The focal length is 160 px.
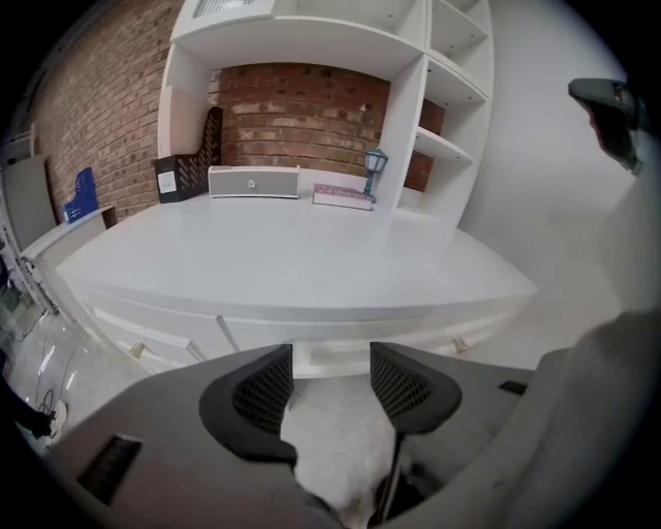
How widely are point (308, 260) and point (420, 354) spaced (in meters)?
0.118

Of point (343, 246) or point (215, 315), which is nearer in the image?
point (215, 315)

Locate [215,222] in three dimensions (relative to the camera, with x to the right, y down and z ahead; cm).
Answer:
(-17.7, -6.3, 20.4)

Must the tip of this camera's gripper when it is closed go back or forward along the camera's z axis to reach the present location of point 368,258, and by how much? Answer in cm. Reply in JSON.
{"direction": "forward", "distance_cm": 6.1}

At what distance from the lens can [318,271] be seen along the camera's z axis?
0.454ft

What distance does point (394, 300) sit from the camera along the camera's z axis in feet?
0.394

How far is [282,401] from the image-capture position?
0.073 metres

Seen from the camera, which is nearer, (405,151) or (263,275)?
(263,275)

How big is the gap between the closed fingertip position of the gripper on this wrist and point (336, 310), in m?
0.022

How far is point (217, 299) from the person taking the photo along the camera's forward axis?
93 mm

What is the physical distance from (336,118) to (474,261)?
700mm

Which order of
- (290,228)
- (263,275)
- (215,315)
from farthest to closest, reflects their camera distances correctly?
(290,228) → (263,275) → (215,315)

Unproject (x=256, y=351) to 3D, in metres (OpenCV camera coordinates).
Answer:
(-0.041, 0.049, 0.075)

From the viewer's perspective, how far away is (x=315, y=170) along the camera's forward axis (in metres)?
0.555

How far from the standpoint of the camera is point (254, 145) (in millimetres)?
521

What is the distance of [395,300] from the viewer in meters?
0.120

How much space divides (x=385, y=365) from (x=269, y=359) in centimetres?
6.4

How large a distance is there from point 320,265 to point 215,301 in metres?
0.092

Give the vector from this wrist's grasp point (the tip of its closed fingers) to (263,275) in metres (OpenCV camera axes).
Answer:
(-0.063, -0.044, 0.013)

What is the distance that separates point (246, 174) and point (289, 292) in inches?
14.77

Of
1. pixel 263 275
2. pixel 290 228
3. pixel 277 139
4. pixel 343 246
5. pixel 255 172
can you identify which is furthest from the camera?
pixel 277 139

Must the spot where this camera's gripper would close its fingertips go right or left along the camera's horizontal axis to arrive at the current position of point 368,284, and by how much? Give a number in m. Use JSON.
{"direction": "right", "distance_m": 0.025}

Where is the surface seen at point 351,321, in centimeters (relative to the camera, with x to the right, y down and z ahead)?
(1.6, 4.4, 11.2)

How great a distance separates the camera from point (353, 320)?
0.368ft

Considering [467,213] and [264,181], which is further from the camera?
[467,213]

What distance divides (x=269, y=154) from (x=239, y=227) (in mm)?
560

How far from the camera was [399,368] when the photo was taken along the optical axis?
0.065 meters
